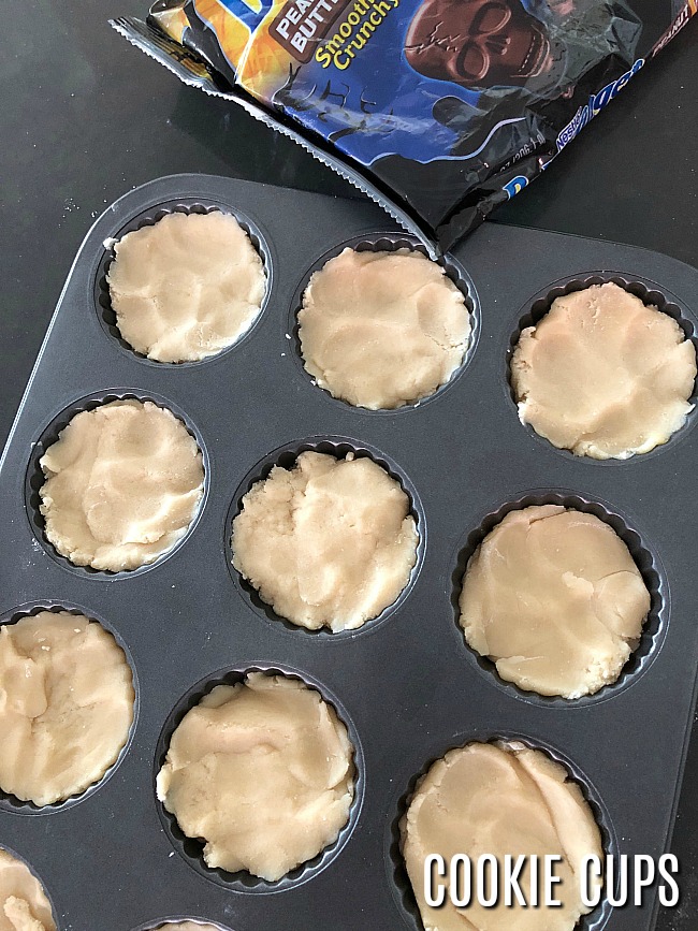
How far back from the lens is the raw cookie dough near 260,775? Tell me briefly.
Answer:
Approximately 36.1 cm.
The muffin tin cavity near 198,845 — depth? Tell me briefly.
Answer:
I'd say 36.5 cm.
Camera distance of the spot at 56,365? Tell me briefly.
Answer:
Estimated at 39.7 cm.
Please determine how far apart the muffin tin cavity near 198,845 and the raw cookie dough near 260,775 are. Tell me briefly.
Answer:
Estimated: 3.1 cm.
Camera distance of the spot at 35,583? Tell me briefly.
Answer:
Roughly 38.1 cm from the viewpoint.
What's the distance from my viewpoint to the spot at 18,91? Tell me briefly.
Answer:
It's roughly 44.5 cm from the lens.
